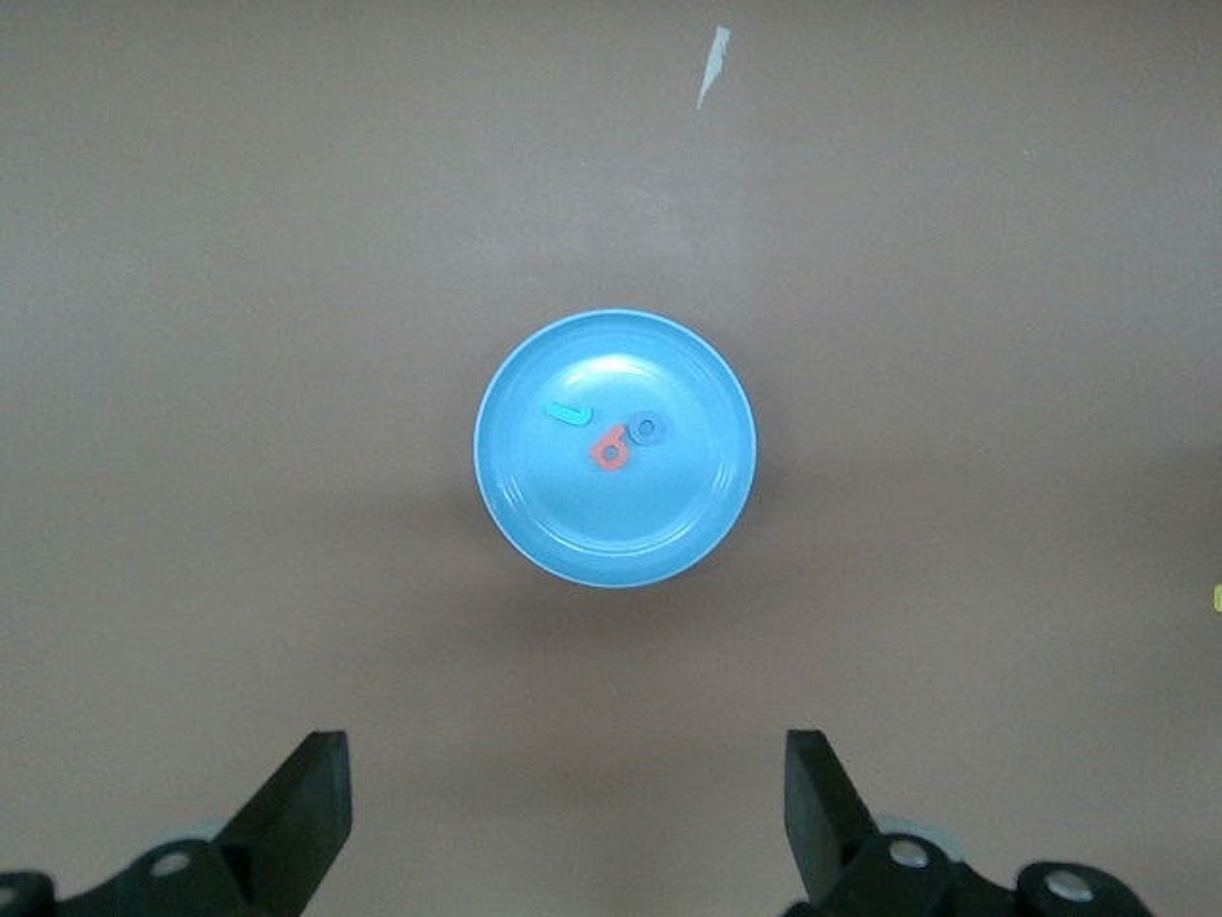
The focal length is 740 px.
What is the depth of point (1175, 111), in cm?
51.2
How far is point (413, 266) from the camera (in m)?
0.519
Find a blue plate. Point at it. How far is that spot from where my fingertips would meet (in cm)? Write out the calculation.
Where the fingertips would meet: at (570, 746), depth ≈ 16.4 cm
Blue plate: at (613, 425), depth ≈ 53.3 cm
Ahead = object depth - fingertip depth = 53.3 - 16.4 = 36.9 cm
Right of the fingertips ≈ 0.8 cm
Down from the fingertips ≈ -9.2 cm
Distance = √(ahead² + right² + down²) = √(36.9² + 0.8² + (-9.2)²) = 38.0 cm
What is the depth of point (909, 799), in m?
0.595
